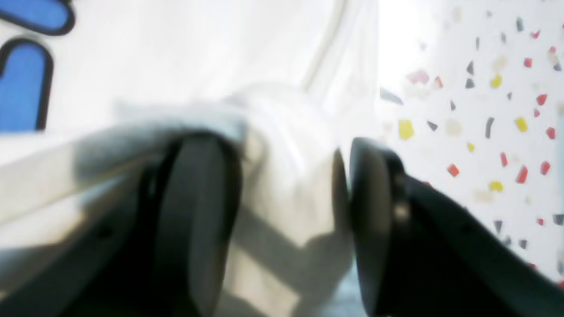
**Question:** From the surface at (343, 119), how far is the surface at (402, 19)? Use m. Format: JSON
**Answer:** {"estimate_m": 0.073}

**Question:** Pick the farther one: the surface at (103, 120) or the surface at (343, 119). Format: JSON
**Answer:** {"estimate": "surface at (343, 119)"}

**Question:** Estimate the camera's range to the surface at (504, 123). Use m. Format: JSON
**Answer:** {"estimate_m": 0.272}

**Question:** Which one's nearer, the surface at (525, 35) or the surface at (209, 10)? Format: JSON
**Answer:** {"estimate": "surface at (209, 10)"}

